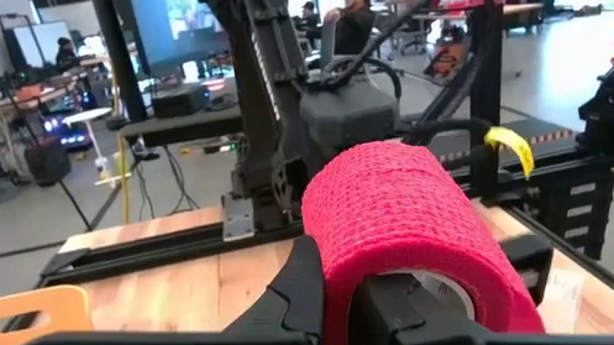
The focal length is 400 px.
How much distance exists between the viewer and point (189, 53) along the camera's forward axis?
0.961 meters

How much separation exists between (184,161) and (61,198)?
1.057 m

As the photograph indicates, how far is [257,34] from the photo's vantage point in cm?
38.4

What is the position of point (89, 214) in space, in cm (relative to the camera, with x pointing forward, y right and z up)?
(286.1, -159.2, -30.8)

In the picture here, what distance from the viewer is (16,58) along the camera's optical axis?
3.853 m

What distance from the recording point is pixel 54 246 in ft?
8.178

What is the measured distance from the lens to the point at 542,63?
4.495 metres

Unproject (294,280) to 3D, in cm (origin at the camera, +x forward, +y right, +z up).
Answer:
(7.5, -0.2, -2.0)

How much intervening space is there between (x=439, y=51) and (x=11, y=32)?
4.191 metres

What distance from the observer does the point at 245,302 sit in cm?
51.9

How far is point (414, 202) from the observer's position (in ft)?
0.299

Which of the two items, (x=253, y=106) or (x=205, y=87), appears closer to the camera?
(x=253, y=106)

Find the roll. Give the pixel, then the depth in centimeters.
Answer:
(404, 236), 8.0 centimeters

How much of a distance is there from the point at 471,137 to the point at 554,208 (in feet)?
0.696

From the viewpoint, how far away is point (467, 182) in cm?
70.1

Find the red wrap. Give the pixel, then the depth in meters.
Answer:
(329, 242), 0.087 meters

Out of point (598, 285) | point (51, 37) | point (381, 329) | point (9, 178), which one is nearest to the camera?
point (381, 329)

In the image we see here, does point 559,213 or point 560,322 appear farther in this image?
point 559,213

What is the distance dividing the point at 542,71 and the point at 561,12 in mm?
755
